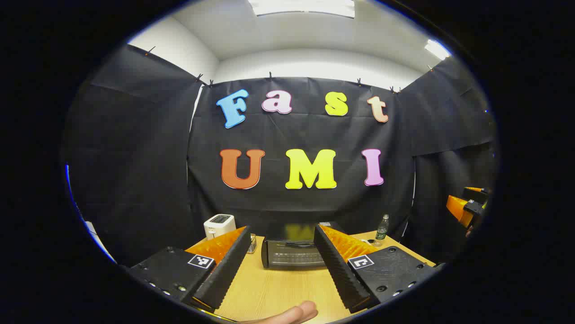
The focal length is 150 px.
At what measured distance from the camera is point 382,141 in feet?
2.824

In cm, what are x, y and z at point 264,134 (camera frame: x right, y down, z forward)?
(-13.7, -22.8, 92.2)

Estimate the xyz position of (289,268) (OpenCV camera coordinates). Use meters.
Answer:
(0.015, 0.441, 0.406)

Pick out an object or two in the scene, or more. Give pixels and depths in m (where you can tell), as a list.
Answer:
- black electric oven (294, 253): 0.401 m
- wooden table (269, 292)

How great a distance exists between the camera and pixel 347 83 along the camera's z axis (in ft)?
3.149

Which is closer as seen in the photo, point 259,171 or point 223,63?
point 259,171

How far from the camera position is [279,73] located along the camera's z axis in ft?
3.231

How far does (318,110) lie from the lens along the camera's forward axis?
0.939m

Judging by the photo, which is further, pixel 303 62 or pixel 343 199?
pixel 303 62

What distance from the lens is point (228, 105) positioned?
93.0cm

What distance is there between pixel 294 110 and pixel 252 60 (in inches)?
32.23

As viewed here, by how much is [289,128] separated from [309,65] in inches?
30.19

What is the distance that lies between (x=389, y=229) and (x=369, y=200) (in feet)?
1.215

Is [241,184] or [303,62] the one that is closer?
[241,184]

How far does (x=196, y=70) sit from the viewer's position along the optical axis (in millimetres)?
793

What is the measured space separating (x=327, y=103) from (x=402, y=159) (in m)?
0.745

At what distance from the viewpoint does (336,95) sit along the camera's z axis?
950 mm

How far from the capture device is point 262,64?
3.288 feet
